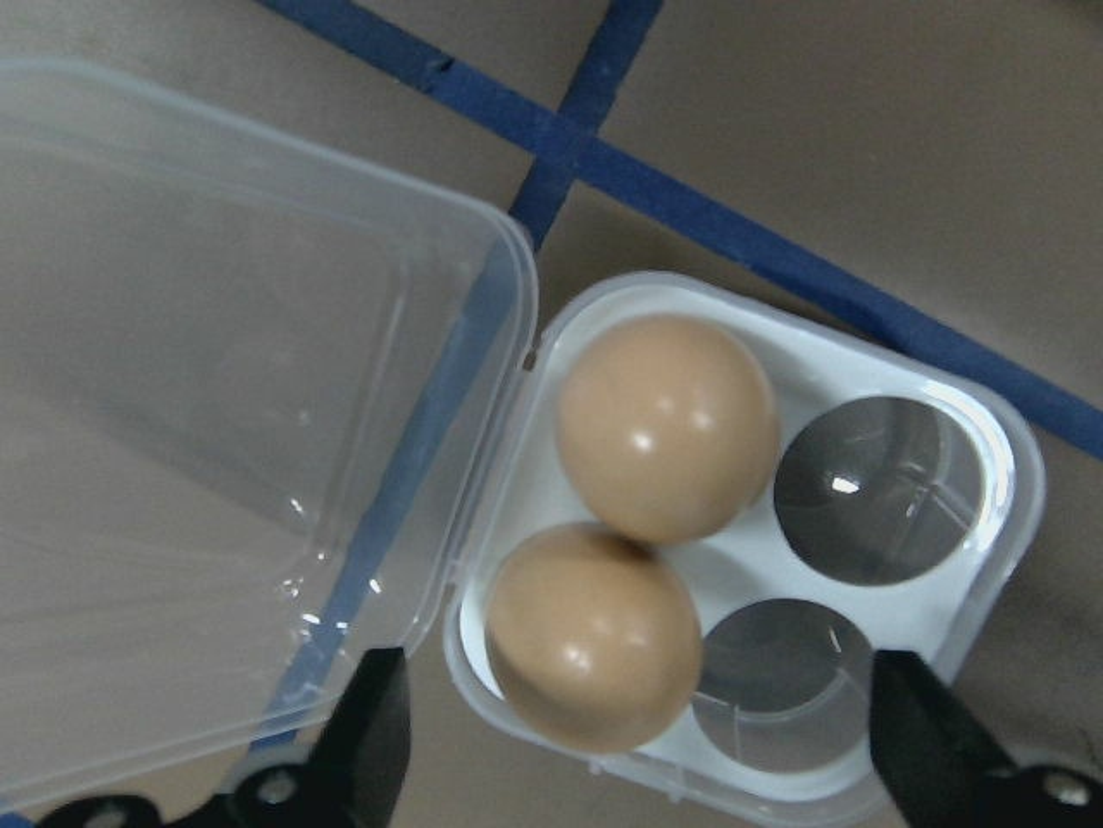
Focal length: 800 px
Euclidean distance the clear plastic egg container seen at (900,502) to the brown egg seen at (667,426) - 7.3 centimeters
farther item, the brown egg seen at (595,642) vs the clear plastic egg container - the clear plastic egg container
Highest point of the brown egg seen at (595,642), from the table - 5.8 centimeters
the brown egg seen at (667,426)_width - 3.9 centimeters
